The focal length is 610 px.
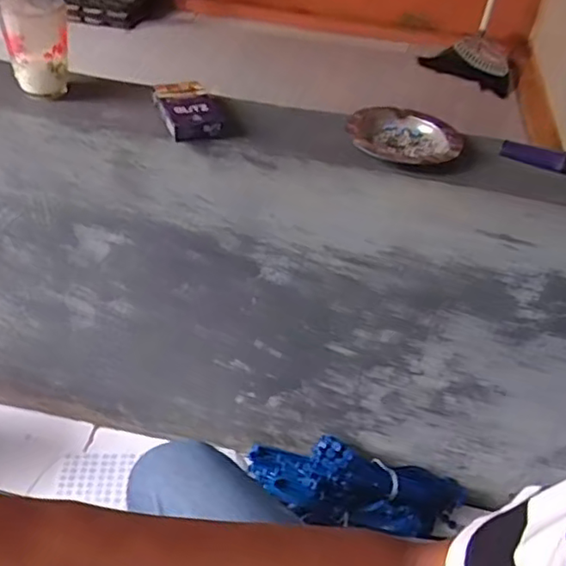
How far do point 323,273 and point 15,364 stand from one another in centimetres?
51.2

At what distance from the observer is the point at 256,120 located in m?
0.619

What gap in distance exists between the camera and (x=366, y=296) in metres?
0.690

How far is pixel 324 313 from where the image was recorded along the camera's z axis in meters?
0.719

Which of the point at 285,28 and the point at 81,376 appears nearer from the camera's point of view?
the point at 81,376

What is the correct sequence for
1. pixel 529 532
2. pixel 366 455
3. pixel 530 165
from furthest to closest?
pixel 366 455 > pixel 530 165 > pixel 529 532

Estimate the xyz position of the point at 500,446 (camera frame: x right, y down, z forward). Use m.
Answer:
(0.284, 0.214, 0.794)

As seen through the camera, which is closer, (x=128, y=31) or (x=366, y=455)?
(x=366, y=455)

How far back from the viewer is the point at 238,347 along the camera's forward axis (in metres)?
0.789

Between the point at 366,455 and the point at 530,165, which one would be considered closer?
the point at 530,165

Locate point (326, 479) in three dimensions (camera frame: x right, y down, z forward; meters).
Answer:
(0.057, 0.256, 0.791)

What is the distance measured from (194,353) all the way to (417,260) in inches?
13.05

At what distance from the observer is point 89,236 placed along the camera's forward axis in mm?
719

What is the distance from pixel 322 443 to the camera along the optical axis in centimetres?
82.8

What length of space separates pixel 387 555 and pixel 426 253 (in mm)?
340

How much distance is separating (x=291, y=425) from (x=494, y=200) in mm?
439

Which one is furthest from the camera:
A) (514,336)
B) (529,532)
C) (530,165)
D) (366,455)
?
(366,455)

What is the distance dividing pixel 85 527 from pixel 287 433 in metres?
0.597

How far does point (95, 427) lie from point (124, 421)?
0.050 m

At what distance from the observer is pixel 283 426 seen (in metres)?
0.865

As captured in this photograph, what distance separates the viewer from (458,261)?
63.7 cm

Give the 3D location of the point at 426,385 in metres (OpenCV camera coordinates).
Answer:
(0.178, 0.128, 0.757)

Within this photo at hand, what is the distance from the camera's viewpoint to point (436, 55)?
1967 mm
